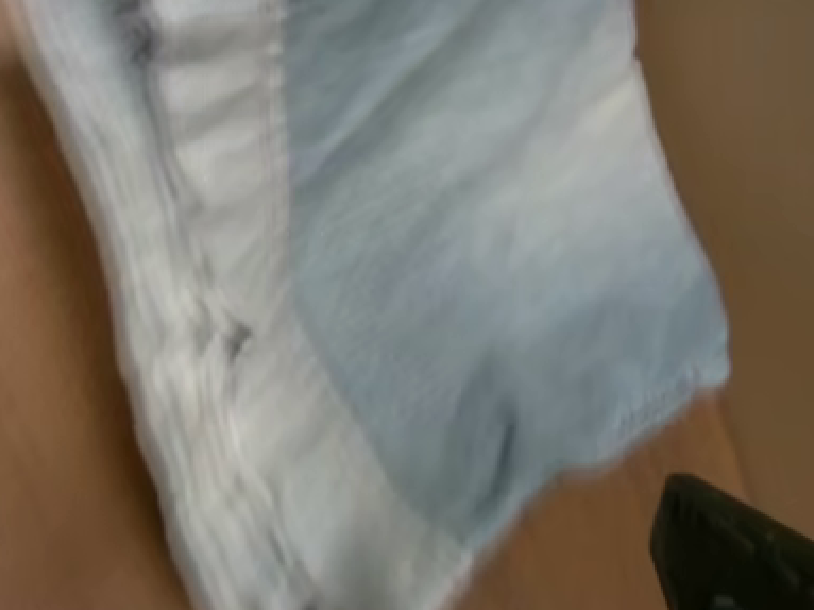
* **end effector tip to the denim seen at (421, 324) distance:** 7 in
